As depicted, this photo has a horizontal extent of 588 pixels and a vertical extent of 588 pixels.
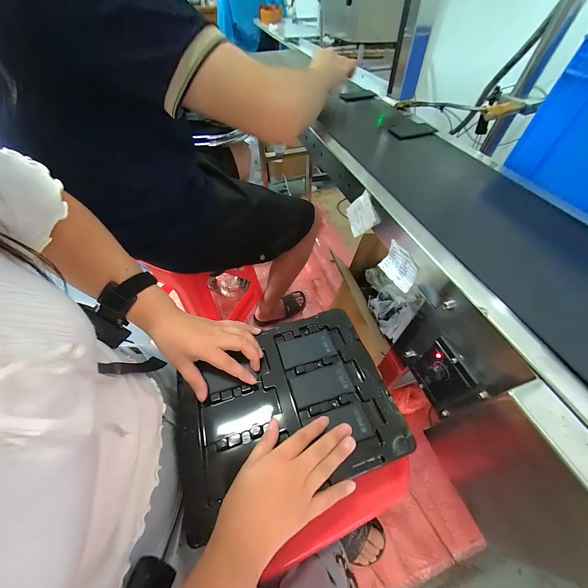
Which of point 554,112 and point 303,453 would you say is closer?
point 303,453

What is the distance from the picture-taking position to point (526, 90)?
633mm

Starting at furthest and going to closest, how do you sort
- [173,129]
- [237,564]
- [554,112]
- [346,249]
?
[346,249]
[554,112]
[173,129]
[237,564]

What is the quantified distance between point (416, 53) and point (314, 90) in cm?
31.5

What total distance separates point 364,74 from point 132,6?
2.190 feet

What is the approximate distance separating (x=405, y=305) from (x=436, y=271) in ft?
1.15

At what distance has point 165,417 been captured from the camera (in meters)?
0.32

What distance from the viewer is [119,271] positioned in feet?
1.00

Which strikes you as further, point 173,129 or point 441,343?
point 173,129

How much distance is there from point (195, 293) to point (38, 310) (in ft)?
1.72

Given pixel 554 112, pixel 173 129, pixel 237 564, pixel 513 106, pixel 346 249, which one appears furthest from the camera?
pixel 346 249

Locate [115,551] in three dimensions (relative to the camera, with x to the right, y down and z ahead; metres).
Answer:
(-0.147, 0.211, 0.204)

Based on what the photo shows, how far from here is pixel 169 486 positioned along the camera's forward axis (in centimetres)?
28.7

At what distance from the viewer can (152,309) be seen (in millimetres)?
320

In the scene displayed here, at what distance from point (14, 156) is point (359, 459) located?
1.572 feet

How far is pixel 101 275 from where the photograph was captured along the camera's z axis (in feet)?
0.95

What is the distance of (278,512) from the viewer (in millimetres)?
248

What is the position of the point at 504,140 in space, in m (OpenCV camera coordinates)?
(0.618, -0.452, 0.731)

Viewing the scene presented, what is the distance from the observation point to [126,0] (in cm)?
27.7

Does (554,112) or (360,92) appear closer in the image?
(554,112)

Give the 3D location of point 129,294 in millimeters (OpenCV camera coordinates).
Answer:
(-206, 1, 311)

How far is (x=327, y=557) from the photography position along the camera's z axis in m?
0.41

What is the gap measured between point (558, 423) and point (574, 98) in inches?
22.66
